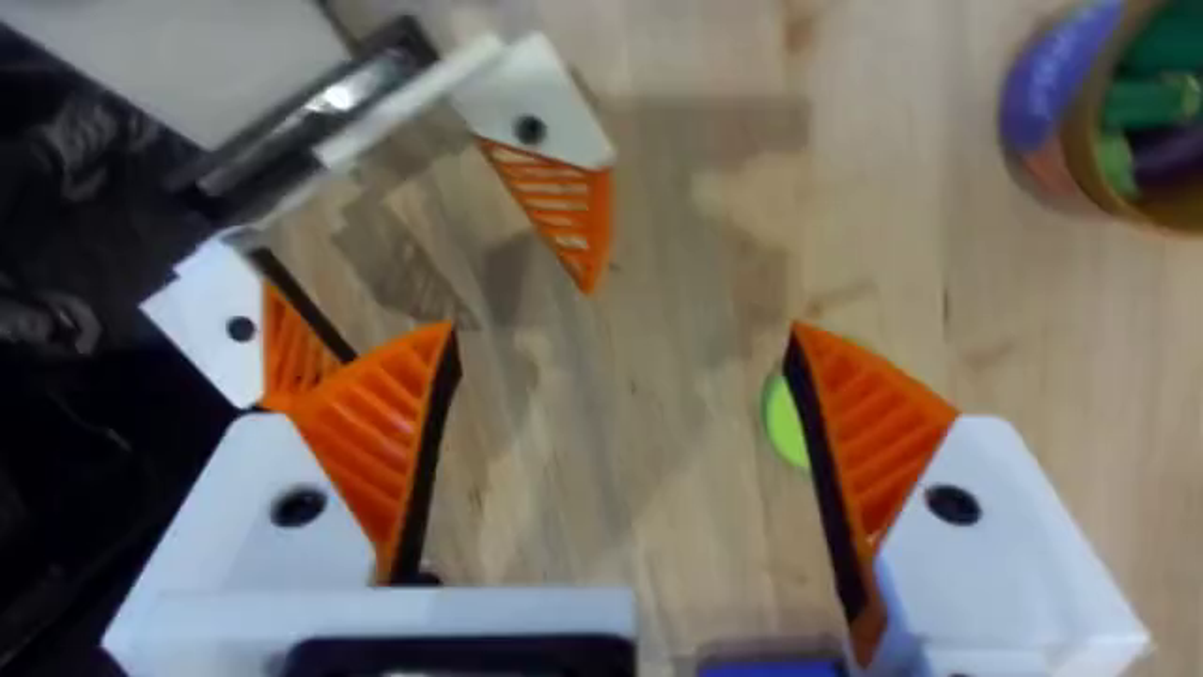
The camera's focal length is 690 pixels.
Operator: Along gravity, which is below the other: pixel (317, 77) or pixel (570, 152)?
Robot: pixel (570, 152)
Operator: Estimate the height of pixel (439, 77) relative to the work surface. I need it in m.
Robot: approx. 0.191 metres
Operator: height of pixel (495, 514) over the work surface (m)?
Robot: approx. 0.000 metres
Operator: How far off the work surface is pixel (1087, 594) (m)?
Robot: approx. 0.368 metres
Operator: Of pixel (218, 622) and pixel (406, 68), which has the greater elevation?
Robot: pixel (218, 622)
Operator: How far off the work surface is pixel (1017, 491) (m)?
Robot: approx. 0.353 metres
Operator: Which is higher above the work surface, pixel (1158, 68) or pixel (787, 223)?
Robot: pixel (1158, 68)
